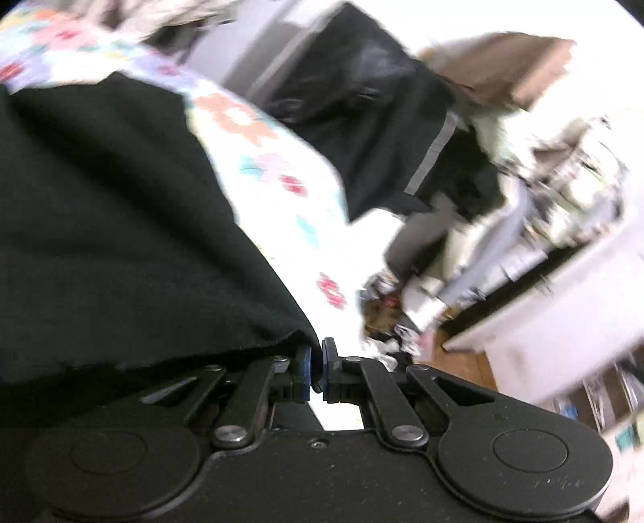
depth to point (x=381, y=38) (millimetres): 675
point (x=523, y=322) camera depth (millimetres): 2309
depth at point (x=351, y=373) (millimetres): 100
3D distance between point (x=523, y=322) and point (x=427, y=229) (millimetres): 1826
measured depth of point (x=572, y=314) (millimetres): 1920
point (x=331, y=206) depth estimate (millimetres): 482
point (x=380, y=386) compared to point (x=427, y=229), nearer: point (x=380, y=386)
